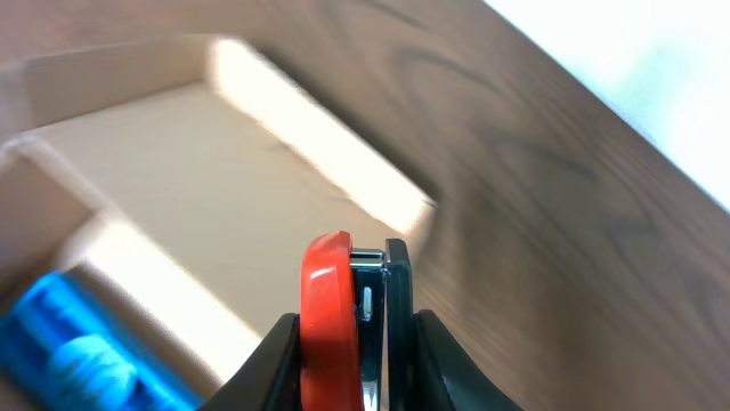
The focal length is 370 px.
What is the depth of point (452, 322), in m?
0.299
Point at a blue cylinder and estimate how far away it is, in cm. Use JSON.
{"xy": [66, 359], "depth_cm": 23.6}
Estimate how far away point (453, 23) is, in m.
0.347
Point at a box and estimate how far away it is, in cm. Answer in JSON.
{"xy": [184, 169], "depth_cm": 22.4}
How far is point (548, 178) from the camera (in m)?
0.333
